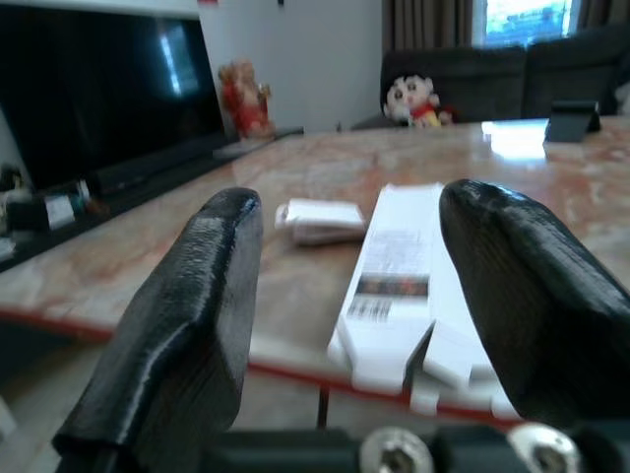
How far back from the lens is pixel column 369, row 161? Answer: ~77.2 centimetres
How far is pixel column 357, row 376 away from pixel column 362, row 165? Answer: ~56.2 centimetres
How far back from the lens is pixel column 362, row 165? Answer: ~74.7 centimetres
